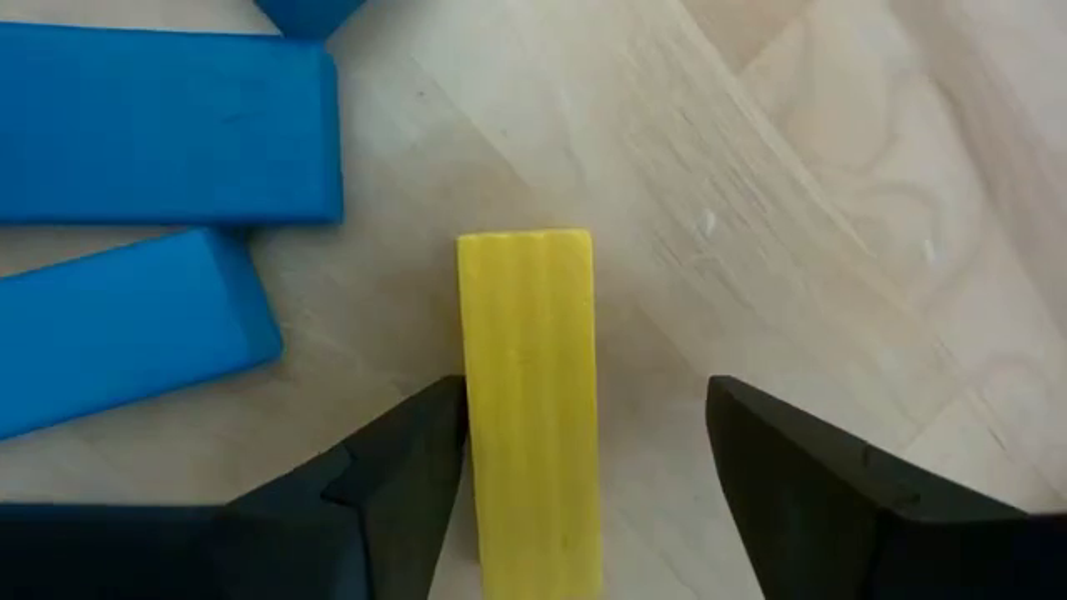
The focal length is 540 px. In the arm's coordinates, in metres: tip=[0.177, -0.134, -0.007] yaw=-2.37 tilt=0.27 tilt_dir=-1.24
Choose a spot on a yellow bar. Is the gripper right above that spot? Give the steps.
Yellow bar: at (529, 385)
Spot straight below the gripper: (589, 394)
Gap right in the picture ≈ -0.013 m
Gap up in the picture ≈ 0.005 m
Picture right, in the arm's axes = (cos(yaw), sin(yaw)) = (cos(-2.37), sin(-2.37)) = (-0.717, -0.697)
Picture up, in the arm's axes = (-sin(yaw), cos(yaw)) = (0.697, -0.717)
Move = gap right * picture right + gap up * picture up = -0.013 * (-0.717, -0.697) + 0.005 * (0.697, -0.717) = (0.013, 0.005) m
Target = tip + move = (0.177, -0.134) + (0.013, 0.005) = (0.190, -0.129) m
Length of the move = sqrt(0.013^2 + 0.005^2) = 0.014 m
Lined up (within 0.02 m)? 0.014 < 0.02, so yes
